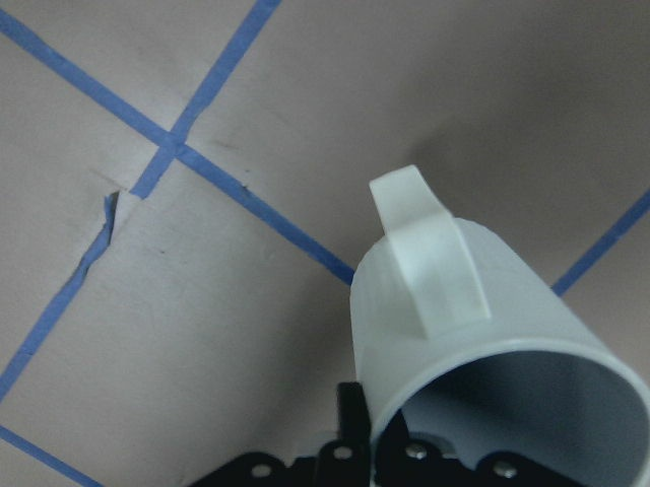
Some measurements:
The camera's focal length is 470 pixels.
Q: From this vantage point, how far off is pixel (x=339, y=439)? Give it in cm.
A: I'd say 11.9 centimeters.
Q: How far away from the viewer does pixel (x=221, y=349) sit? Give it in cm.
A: Roughly 30.8 centimeters.
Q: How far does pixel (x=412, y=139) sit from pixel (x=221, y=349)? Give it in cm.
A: About 17.9 centimeters.
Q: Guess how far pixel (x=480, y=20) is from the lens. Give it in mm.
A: 250 millimeters, roughly.
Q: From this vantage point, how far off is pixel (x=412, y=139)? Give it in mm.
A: Depth: 269 millimeters.
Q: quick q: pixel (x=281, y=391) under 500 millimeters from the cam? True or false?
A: True.
